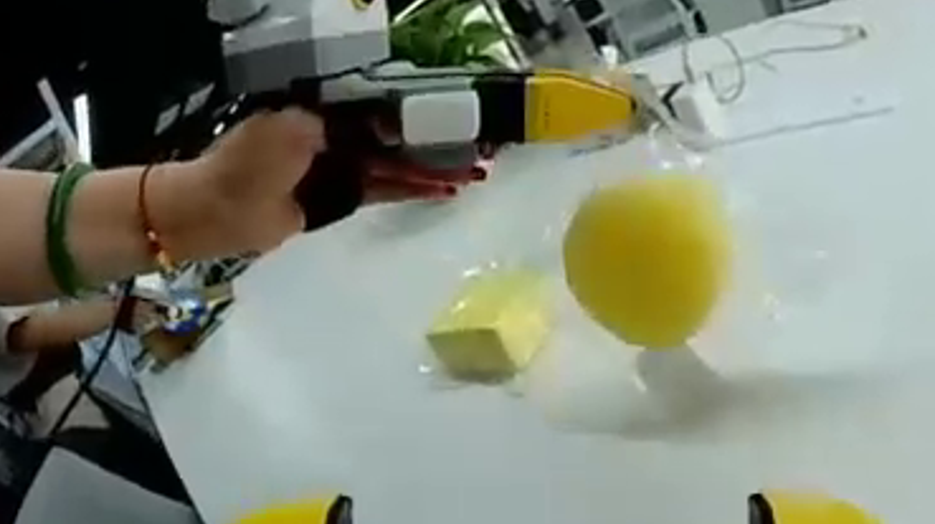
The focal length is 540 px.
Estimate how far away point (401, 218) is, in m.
0.99
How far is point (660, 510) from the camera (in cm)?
22.2
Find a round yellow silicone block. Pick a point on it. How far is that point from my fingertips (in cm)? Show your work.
Where the fingertips would meet: at (592, 485), depth ~ 12.8 cm
Round yellow silicone block: at (649, 239), depth ~ 23.7 cm
Forward = object depth - fingertip depth = 23.7 - 12.8 = 10.9 cm
Right of the fingertips ~ 3.5 cm
Down from the fingertips ~ -6.8 cm
Straight-line distance = sqrt(forward**2 + right**2 + down**2) = sqrt(10.9**2 + 3.5**2 + (-6.8)**2) = 13.3 cm
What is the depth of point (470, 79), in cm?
21.5
